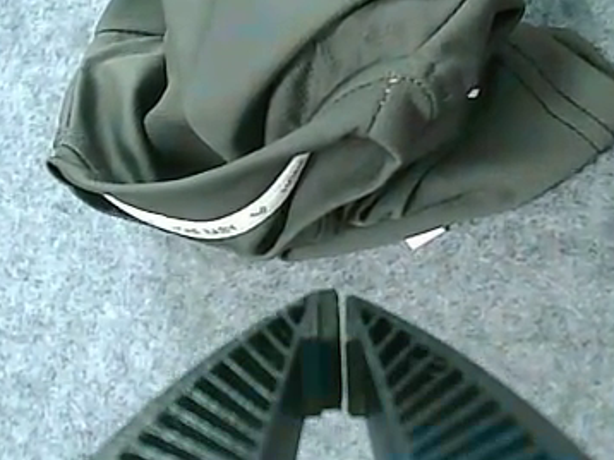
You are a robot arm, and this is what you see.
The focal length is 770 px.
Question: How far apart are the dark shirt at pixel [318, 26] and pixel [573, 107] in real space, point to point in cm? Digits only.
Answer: 8.2

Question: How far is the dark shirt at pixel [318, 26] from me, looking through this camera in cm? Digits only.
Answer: 19.2

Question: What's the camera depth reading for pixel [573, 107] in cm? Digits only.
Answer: 22.1

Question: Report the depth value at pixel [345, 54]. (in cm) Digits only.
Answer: 19.3

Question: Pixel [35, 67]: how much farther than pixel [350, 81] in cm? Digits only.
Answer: 16.0

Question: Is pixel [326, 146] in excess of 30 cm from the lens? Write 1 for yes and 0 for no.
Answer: 0

